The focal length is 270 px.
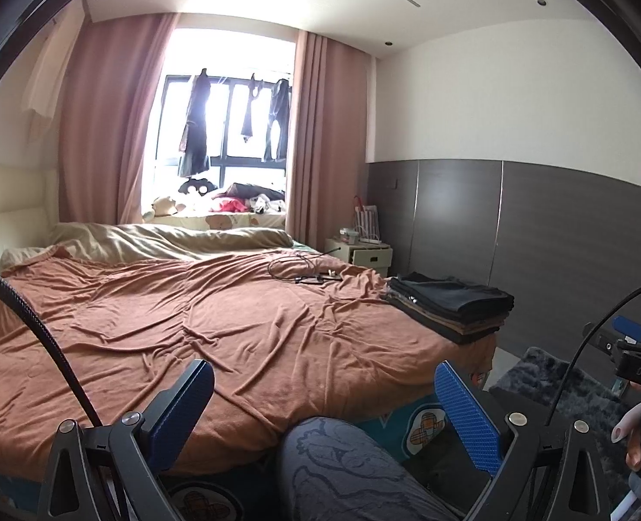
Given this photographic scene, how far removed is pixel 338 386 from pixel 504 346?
4.788 feet

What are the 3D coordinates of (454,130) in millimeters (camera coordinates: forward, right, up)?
(1514, 917, 916)

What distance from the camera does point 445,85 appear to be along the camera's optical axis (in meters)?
1.487

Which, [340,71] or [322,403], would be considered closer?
[322,403]

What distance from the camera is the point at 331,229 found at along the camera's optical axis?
222.5cm

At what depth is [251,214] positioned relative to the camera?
78.31 inches

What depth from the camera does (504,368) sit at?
3.739ft

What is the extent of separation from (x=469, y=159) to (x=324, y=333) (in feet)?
5.072

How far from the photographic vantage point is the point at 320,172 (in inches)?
81.29

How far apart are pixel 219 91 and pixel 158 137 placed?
716 mm

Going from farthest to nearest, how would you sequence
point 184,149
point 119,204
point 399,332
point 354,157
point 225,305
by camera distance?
point 354,157, point 184,149, point 119,204, point 225,305, point 399,332

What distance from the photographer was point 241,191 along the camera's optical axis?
2109 mm

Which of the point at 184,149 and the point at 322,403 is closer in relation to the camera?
the point at 322,403

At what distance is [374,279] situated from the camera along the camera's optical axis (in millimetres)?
1130

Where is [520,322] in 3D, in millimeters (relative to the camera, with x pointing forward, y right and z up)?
(1211, 1190, -339)

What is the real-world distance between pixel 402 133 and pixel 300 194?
3.228 feet

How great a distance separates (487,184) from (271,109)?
1952 millimetres

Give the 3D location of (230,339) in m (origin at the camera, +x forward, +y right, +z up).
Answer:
(0.565, -0.208, -0.179)

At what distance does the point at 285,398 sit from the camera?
1.210 feet

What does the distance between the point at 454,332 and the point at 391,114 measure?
2022 millimetres

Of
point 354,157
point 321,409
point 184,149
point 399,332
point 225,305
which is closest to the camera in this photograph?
point 321,409

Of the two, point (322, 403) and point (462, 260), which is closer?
point (322, 403)

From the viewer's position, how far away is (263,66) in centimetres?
204.8
